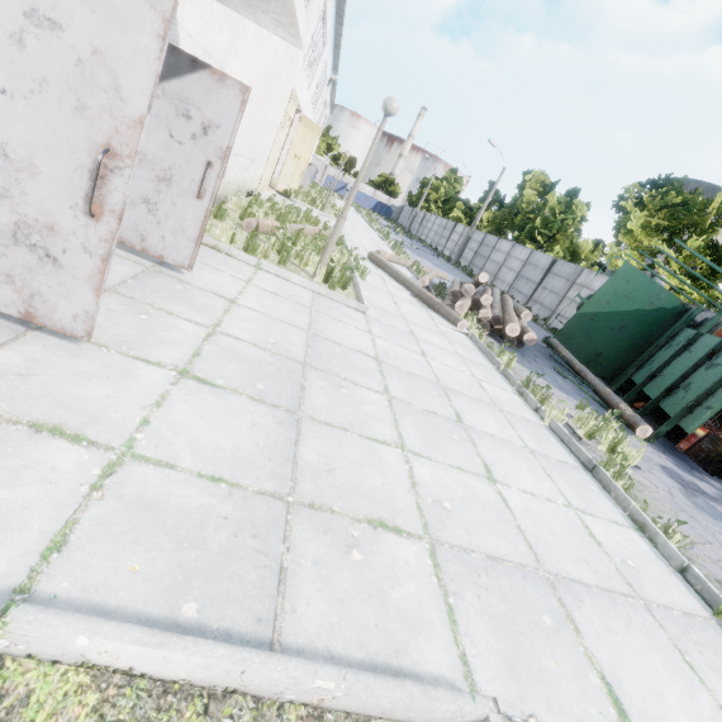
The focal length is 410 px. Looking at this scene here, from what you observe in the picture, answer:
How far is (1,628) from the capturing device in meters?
1.37

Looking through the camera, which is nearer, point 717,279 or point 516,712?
point 516,712

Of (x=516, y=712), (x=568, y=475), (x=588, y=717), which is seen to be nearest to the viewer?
(x=516, y=712)

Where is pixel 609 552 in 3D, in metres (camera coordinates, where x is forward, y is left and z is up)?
(3.75, -2.30, -1.76)

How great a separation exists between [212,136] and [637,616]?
19.4ft

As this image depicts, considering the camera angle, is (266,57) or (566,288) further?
(566,288)

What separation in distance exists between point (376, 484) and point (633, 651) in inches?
79.7

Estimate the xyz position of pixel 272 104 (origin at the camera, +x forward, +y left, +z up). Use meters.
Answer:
(12.06, 2.65, 7.78)

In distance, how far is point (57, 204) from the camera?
2518 mm

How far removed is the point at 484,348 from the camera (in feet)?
29.4

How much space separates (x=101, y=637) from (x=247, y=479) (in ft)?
3.81

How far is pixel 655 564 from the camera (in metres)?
3.95

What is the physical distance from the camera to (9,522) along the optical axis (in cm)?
177

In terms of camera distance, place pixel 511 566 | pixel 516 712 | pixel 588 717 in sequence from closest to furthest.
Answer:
pixel 516 712, pixel 588 717, pixel 511 566

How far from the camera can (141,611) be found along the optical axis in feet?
5.57

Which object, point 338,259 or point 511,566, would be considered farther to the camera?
point 338,259

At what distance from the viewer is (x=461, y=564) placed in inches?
108

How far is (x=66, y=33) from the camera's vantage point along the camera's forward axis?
7.13 ft

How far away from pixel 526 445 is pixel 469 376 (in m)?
1.82

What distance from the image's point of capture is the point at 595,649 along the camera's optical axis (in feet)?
8.58

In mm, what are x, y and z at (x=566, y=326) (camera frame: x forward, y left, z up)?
(13335, -6895, 1189)

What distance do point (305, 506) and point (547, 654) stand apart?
166 centimetres

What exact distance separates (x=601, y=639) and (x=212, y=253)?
21.2 feet
